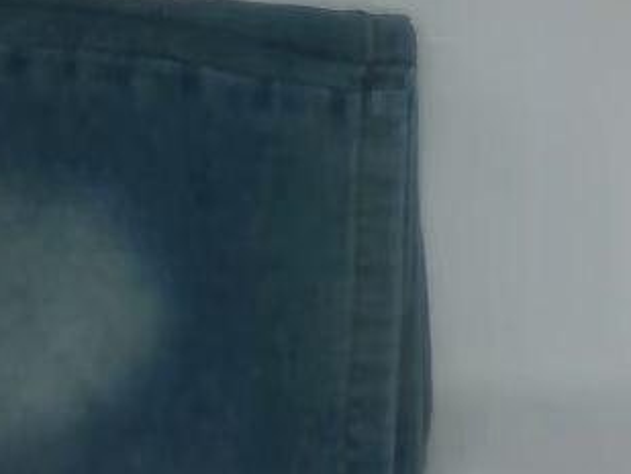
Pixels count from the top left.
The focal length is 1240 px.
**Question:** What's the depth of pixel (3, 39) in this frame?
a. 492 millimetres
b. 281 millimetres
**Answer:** a

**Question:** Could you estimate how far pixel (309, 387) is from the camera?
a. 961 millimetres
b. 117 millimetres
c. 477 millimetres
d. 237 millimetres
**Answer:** c

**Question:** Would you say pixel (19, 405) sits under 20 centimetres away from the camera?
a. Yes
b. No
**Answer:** b

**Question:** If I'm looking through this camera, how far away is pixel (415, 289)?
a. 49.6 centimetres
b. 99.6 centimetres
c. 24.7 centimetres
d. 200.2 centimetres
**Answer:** a

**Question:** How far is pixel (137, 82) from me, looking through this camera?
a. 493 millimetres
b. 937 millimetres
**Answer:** a

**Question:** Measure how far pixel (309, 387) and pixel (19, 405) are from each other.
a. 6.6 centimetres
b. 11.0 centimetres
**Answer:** b

